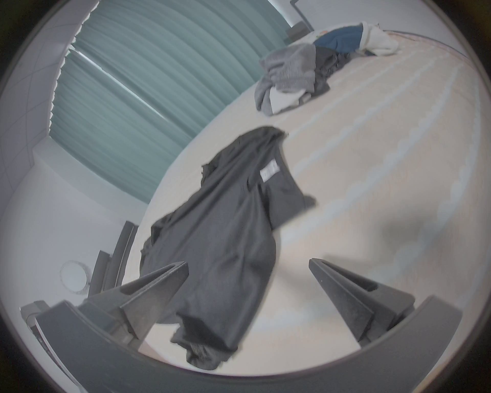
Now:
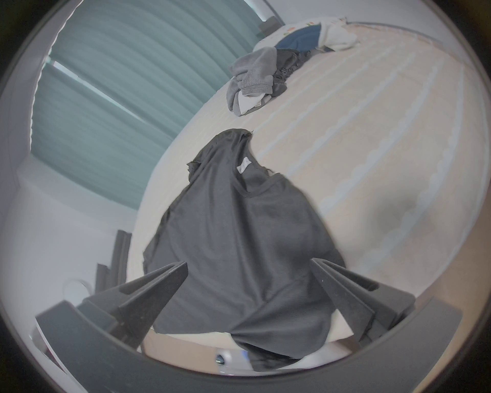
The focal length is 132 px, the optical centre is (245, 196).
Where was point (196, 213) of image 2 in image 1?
[205, 229]
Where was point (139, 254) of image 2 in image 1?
[139, 255]
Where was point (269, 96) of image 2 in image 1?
[309, 95]
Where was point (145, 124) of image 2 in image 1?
[166, 121]
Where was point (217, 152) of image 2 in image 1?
[240, 154]
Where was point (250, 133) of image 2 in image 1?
[283, 134]
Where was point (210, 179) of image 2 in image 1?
[227, 188]
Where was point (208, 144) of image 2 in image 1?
[229, 145]
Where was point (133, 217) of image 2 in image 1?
[143, 210]
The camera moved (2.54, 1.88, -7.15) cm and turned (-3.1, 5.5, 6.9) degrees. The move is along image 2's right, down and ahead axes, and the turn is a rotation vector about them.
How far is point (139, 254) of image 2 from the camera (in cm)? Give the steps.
Same point in image 1: (139, 255)
Lens distortion: too large to triangulate
Depth by eye ≈ 54.4 cm
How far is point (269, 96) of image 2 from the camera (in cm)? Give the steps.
Same point in image 1: (309, 95)
Lens distortion: too large to triangulate
Depth by eye ≈ 30.1 cm
